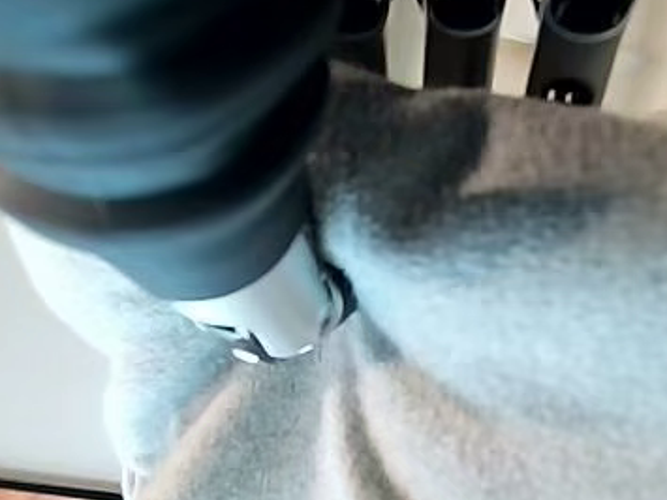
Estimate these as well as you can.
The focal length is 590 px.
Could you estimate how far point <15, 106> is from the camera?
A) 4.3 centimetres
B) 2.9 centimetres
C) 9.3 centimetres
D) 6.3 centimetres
D
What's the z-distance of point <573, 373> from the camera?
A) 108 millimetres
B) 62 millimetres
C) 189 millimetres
A
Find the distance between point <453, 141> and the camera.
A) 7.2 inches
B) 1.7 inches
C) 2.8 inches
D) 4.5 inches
D
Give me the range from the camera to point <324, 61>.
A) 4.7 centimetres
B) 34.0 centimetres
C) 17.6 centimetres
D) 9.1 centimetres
D
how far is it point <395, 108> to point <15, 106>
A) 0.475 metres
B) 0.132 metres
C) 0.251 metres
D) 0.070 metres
D
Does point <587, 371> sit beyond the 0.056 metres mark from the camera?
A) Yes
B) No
A
